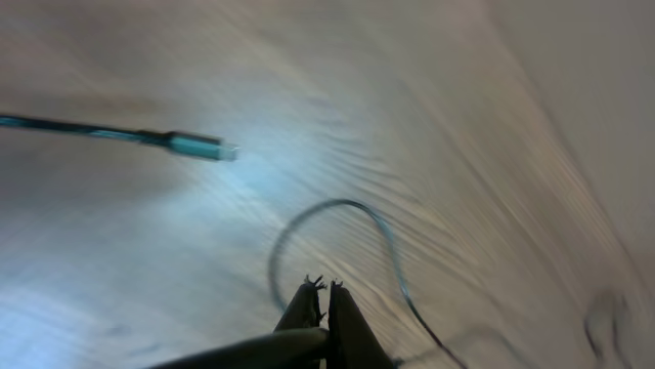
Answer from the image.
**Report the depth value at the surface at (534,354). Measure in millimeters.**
593 millimeters

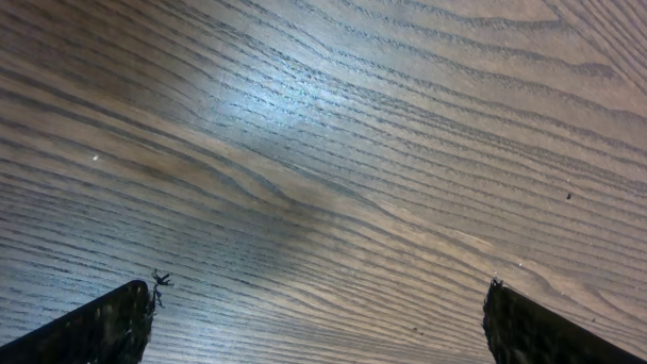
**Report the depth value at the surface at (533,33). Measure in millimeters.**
169 millimeters

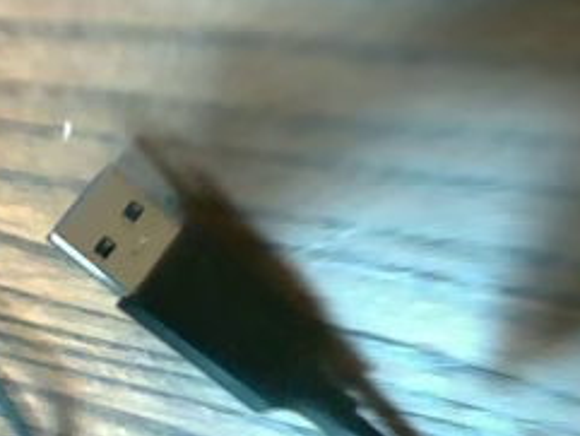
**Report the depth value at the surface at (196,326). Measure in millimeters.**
104 millimeters

